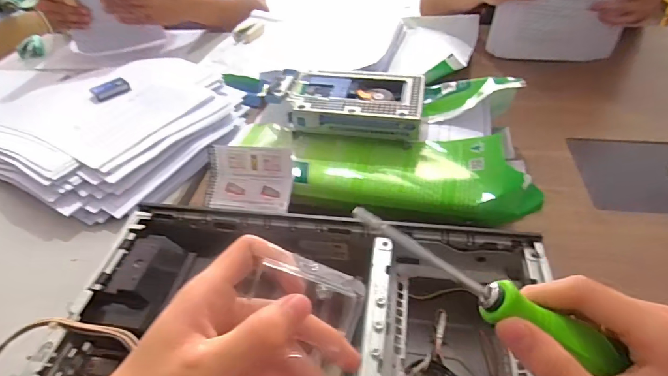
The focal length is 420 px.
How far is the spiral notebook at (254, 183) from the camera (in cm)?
48.9
